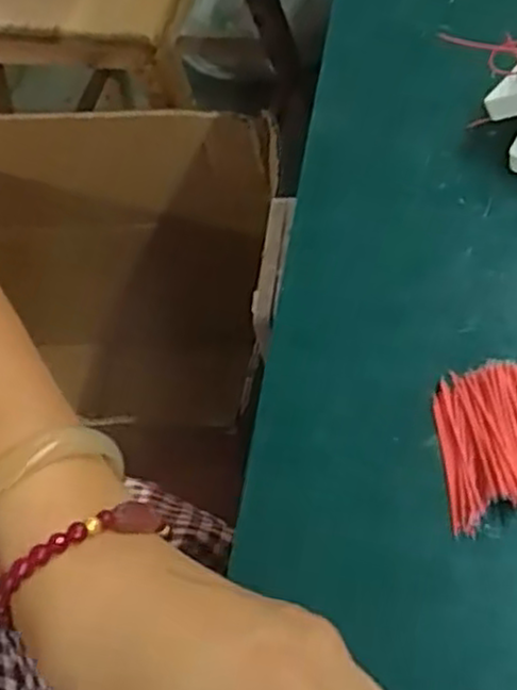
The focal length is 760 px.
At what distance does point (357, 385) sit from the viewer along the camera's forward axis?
1.031ft

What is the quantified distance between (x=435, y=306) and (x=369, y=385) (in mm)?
49

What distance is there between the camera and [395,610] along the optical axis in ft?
0.87

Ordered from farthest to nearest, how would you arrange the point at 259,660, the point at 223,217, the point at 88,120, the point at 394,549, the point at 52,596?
1. the point at 223,217
2. the point at 88,120
3. the point at 394,549
4. the point at 52,596
5. the point at 259,660

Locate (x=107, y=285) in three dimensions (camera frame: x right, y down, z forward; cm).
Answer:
(-20.2, -8.0, 103.2)

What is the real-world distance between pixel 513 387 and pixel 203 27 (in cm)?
113.5

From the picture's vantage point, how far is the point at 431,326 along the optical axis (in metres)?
0.33

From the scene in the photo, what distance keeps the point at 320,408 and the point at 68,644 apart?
14.0 cm

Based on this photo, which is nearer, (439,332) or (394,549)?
(394,549)

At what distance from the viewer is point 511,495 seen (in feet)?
0.89

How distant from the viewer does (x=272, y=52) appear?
3.667 feet

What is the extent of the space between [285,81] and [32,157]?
0.52 m

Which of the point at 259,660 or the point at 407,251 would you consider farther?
the point at 407,251

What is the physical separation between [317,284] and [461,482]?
0.372 ft

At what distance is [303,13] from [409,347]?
1048mm

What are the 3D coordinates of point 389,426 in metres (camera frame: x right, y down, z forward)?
(0.053, 0.033, 0.302)

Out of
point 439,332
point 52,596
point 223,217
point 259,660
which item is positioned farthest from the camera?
point 223,217

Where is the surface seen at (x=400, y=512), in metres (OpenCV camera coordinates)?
(0.054, 0.063, 0.282)

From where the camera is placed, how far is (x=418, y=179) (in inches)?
14.42

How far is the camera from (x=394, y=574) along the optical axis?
10.71 inches

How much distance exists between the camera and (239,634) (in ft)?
0.66

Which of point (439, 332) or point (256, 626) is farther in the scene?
point (439, 332)

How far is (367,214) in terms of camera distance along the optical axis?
0.36m
